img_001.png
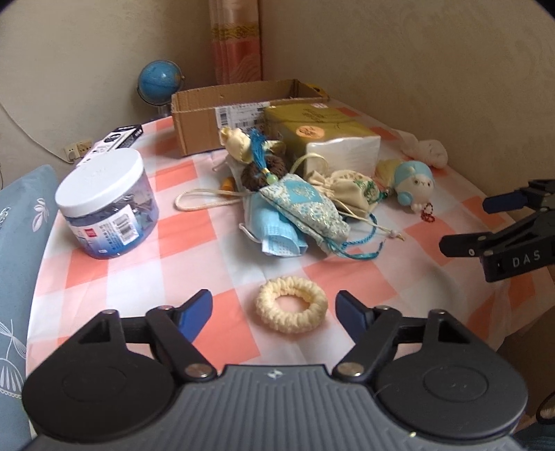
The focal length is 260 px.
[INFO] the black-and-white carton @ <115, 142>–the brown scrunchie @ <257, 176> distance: 32 centimeters.
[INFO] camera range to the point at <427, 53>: 29 centimeters.
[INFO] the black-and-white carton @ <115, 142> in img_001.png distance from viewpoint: 38 centimeters.
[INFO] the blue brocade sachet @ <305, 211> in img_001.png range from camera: 20 centimeters.
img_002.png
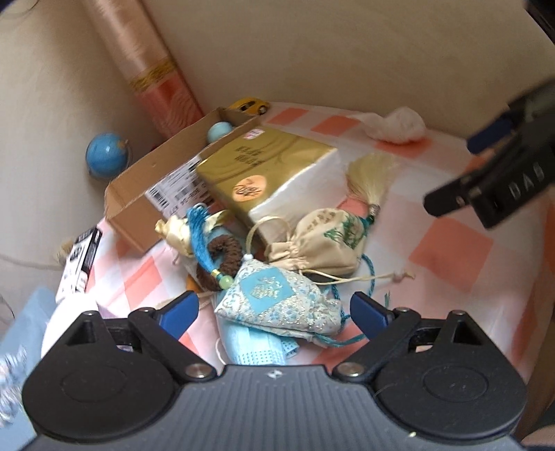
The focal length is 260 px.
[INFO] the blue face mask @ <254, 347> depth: 15 centimeters.
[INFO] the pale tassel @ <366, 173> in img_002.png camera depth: 24 centimeters.
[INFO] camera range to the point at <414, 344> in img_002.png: 8 centimeters.
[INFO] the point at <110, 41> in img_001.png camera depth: 77 centimeters.
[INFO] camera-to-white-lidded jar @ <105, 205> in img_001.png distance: 18 centimeters.
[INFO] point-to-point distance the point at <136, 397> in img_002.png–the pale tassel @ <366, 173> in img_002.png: 25 centimeters.
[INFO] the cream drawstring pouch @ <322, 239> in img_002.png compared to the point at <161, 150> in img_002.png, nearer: The cream drawstring pouch @ <322, 239> in img_002.png.
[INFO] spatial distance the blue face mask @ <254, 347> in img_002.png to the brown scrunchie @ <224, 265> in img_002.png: 7 centimeters.
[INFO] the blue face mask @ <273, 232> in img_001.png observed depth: 18 centimeters.
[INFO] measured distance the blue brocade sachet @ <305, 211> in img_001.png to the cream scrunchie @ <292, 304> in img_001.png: 7 centimeters.
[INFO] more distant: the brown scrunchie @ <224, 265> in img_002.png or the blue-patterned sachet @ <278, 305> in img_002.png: The brown scrunchie.
